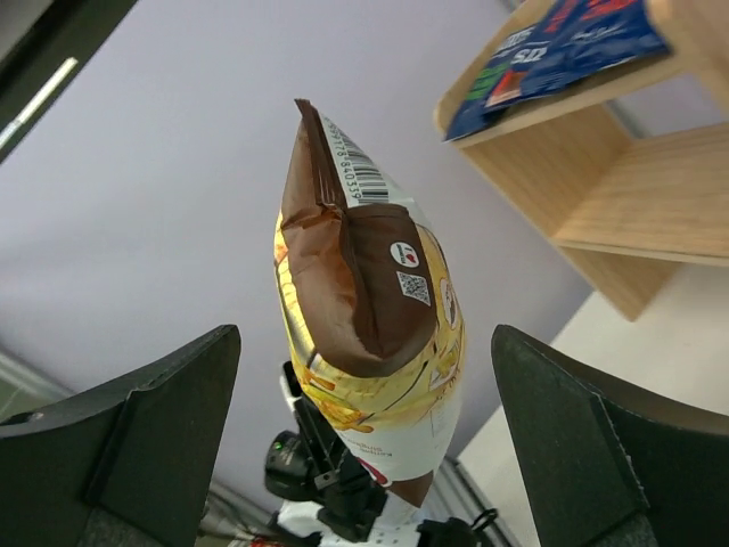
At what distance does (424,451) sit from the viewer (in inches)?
11.10

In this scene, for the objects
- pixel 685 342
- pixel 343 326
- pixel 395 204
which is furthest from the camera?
pixel 685 342

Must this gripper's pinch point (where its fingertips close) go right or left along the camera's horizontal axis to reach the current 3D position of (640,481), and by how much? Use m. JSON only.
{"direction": "right", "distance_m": 0.044}

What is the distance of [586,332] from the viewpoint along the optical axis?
2.663 ft

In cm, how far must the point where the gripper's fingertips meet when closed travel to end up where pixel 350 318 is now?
3.2

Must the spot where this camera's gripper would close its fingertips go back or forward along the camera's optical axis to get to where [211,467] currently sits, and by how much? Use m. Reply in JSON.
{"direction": "back", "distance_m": 0.025}

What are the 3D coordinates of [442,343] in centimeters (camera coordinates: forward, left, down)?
(22.0, -3.6, 3.2)

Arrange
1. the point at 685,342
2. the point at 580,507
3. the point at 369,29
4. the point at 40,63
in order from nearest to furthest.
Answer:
the point at 580,507
the point at 685,342
the point at 369,29
the point at 40,63

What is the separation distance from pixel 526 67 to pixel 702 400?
469mm

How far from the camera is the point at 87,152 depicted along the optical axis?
70.3cm

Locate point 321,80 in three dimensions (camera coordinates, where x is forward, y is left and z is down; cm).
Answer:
(75.8, 8.1, -33.8)

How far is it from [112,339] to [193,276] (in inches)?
6.74

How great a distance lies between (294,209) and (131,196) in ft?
2.02

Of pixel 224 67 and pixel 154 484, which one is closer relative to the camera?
pixel 154 484

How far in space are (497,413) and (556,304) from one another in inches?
9.90

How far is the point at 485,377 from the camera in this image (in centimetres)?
90.0

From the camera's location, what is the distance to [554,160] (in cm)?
66.6

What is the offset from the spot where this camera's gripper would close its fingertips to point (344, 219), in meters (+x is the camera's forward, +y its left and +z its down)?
(0.058, 0.010, -0.047)

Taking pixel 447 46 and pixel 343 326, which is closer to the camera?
pixel 343 326

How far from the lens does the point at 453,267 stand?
0.85 meters

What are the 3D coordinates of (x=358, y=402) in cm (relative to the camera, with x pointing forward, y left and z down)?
(22.2, 0.5, 6.2)

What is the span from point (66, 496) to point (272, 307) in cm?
74.3

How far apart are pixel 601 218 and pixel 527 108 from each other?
0.815 feet

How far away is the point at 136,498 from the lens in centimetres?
8.5

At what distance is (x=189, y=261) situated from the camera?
0.76 metres

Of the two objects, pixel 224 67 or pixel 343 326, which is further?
pixel 224 67

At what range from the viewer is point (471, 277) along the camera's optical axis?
2.823 ft
